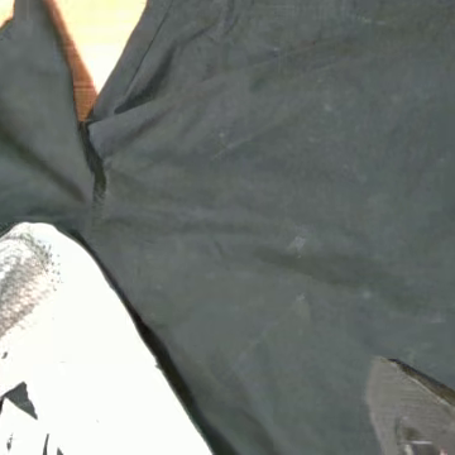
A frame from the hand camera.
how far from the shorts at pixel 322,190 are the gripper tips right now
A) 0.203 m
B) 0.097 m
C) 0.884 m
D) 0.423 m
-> A
